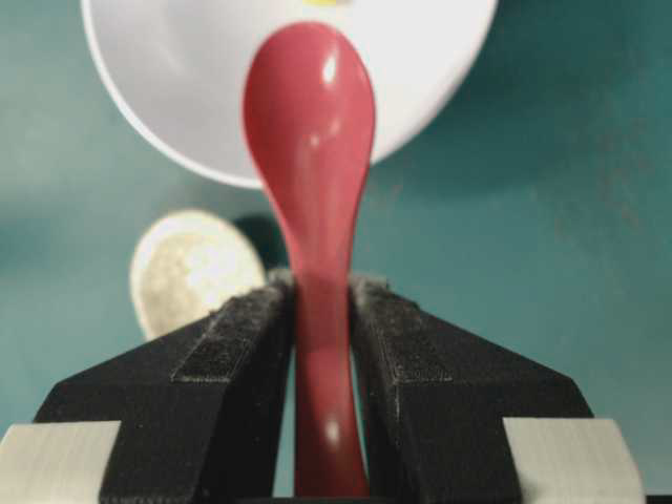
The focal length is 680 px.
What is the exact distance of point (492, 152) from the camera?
274 millimetres

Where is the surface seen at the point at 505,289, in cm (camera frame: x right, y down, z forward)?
(7.1, 1.1, 27.8)

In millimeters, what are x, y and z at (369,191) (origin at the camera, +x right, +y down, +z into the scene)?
(15, -29, 288)

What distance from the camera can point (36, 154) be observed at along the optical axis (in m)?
0.327

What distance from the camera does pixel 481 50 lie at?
0.271 meters

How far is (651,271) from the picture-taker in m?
0.263

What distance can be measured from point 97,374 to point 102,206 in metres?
0.247

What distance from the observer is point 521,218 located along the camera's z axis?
27.4 cm

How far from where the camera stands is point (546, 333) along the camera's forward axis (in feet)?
0.905

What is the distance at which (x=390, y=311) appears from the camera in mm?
121

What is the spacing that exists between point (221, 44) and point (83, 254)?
12.3 centimetres

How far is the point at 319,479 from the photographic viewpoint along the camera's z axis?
13.0cm

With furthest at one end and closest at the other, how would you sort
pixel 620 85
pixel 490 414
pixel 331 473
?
1. pixel 620 85
2. pixel 331 473
3. pixel 490 414

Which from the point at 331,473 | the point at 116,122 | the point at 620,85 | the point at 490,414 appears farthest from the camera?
the point at 116,122

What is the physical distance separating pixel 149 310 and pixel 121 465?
8.88 inches

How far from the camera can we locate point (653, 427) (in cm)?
26.9

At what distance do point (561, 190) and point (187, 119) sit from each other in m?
0.146

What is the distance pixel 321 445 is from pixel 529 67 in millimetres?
192

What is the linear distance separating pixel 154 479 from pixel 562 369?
0.233m

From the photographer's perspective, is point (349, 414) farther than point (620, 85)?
No

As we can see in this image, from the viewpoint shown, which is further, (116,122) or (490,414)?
(116,122)

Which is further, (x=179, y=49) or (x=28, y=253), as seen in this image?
(x=28, y=253)

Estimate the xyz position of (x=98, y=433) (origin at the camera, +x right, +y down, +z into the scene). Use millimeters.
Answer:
(-26, 19, 77)
